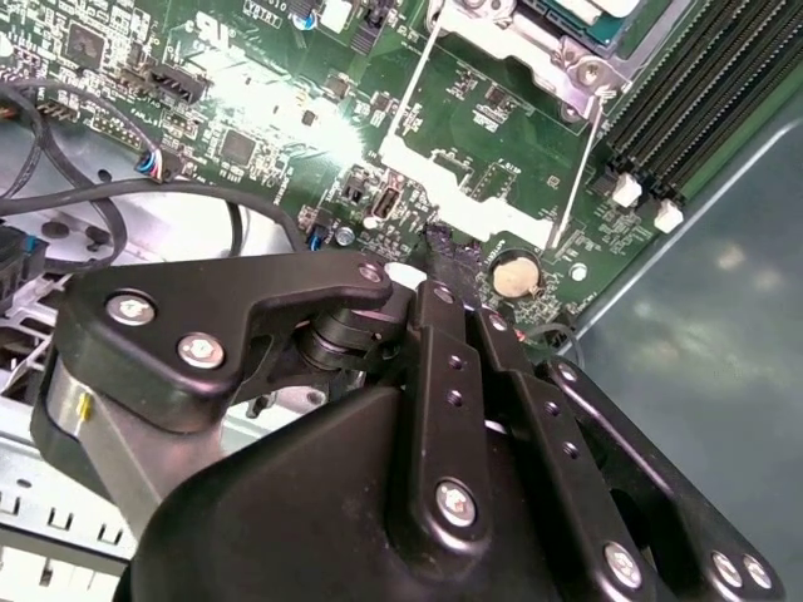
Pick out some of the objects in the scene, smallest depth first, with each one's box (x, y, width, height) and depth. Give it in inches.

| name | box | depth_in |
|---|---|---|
| black memory slot | [607, 0, 140, 154] | 6.2 |
| black memory slot | [649, 6, 154, 172] | 6.4 |
| black memory slot | [627, 0, 158, 173] | 6.5 |
| black memory slot | [670, 36, 133, 153] | 6.6 |
| black cable | [5, 78, 154, 75] | 6.9 |
| green circuit board | [0, 0, 657, 330] | 7.1 |
| black cable | [0, 83, 44, 116] | 7.2 |
| black cable | [0, 179, 309, 73] | 7.5 |
| black cable | [43, 122, 85, 153] | 7.6 |
| black cable | [226, 202, 19, 55] | 8.2 |
| black cable | [526, 322, 59, 47] | 8.8 |

